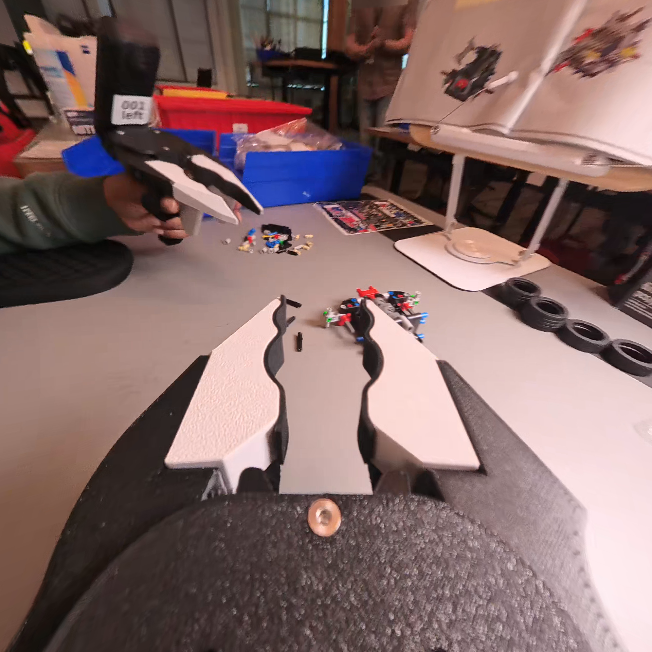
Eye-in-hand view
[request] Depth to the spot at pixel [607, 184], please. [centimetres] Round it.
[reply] 28 centimetres
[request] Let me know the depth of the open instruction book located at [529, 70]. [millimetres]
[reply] 308 millimetres
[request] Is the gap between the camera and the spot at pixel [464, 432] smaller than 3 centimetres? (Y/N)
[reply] N
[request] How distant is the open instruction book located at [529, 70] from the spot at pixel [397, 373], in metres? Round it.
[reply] 0.43 metres
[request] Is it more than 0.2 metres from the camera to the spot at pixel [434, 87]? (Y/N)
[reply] Y
